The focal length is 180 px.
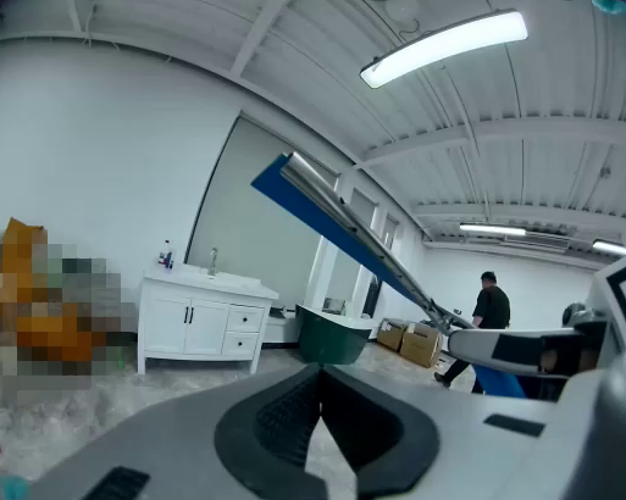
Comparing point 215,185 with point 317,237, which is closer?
point 215,185

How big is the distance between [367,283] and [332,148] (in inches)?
88.82

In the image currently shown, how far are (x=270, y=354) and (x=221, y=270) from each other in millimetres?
1149

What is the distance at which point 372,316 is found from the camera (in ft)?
11.893

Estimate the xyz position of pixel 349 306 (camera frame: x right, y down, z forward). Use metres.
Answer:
(0.643, 0.990, 3.083)

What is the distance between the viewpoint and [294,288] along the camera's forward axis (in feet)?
8.221

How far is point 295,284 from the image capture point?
2.519m

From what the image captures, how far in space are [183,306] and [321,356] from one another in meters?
1.508

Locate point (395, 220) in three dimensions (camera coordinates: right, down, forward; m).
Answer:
(1.767, -0.670, 3.764)

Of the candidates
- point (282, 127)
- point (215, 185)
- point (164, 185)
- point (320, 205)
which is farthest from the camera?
point (282, 127)

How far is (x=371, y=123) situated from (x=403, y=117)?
0.401 m

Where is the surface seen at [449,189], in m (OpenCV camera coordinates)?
(2.297, -1.089, 2.677)

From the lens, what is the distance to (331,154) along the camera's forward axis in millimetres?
2500

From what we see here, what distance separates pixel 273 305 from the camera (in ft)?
7.659

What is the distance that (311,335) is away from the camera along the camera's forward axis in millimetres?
1915

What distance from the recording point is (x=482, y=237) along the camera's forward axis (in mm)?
3556

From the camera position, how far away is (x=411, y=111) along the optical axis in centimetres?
166.5

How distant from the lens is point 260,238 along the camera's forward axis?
217.5 cm

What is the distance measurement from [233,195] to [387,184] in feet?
7.892

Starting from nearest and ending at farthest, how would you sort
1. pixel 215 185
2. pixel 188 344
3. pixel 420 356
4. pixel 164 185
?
1. pixel 188 344
2. pixel 164 185
3. pixel 215 185
4. pixel 420 356

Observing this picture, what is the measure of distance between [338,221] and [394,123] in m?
2.588

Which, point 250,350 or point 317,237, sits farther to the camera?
point 317,237

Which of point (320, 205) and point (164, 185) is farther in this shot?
point (164, 185)
